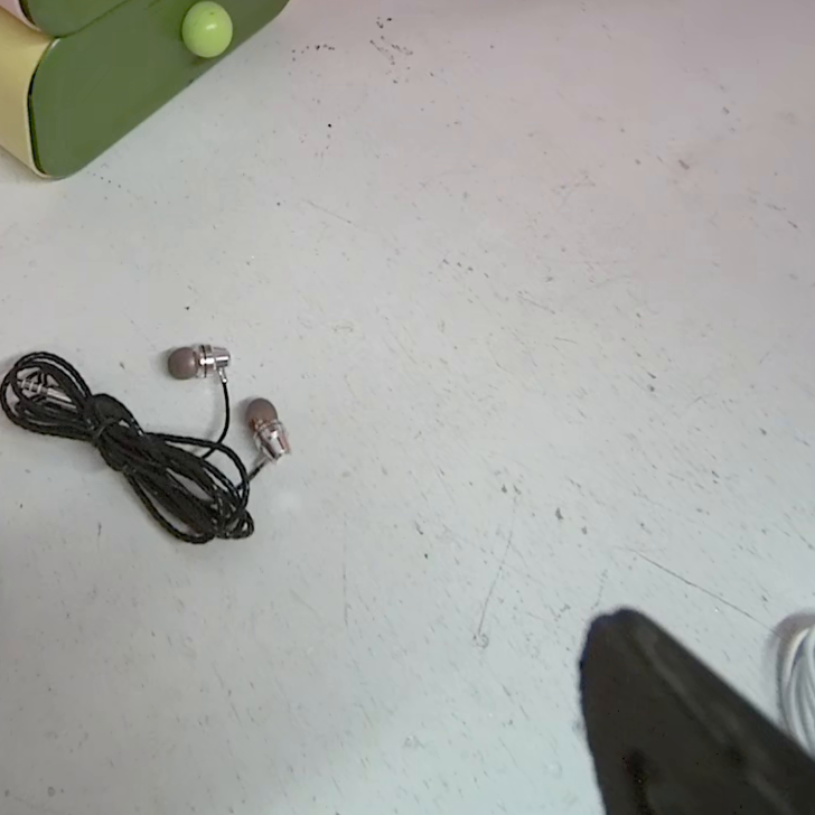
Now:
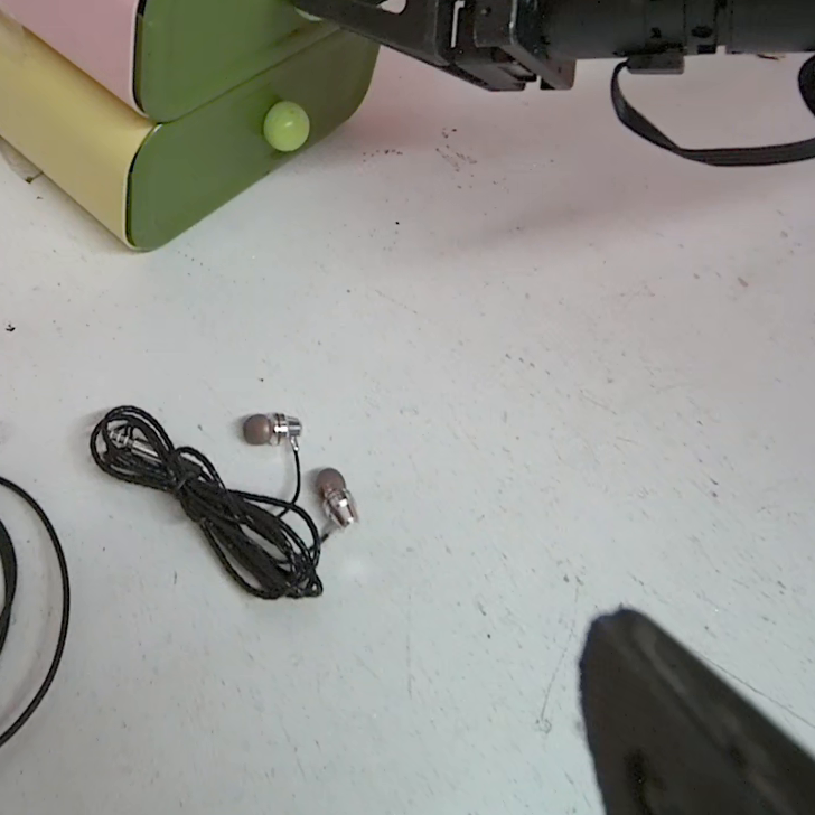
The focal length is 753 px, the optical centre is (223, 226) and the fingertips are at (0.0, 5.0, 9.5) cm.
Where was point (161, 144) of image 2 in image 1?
[63, 60]
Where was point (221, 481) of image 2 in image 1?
[141, 428]
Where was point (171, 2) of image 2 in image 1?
out of view
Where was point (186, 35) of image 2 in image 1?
out of view
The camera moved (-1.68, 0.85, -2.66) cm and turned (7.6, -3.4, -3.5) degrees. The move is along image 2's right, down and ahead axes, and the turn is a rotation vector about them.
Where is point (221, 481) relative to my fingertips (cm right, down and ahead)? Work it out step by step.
Match in image 1: (141, 428)
Lens distortion: small
With the camera's turn undone = (141, 428) rotated by (-7.6, 3.4, 3.5) degrees = (168, 534)
Disparity in x = 168 - 221 = -53 px
Pixels from centre = 168 - 223 = -55 px
Depth = (focal length * move right - pixels from centre * move ahead) / disparity = (753 * (-1.68) - (-55) * (-2.66)) / (-53) = (-1265.04 - 146.3) / (-53) = -1411.34 / (-53) = 26.6 cm
Right of the camera ≈ -0.1 cm
Down from the camera ≈ 8.4 cm
Offset = (right, down, depth) - fingertips = (-0.1, 8.4, 26.6) - (0.0, 5.0, 9.5) = (-0.1, 3.4, 17.1) cm
Between the fingers? no
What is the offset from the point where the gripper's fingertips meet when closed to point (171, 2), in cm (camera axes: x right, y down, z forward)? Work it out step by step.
Match in image 1: out of view, so can't triangulate
Estimated depth ≈ 27.8 cm
Right of the camera ≈ -1.9 cm
Down from the camera ≈ -7.7 cm
Offset = (right, down, depth) - fingertips = (-1.9, -7.7, 27.8) - (0.0, 5.0, 9.5) = (-1.9, -12.7, 18.3) cm
Between the fingers? no
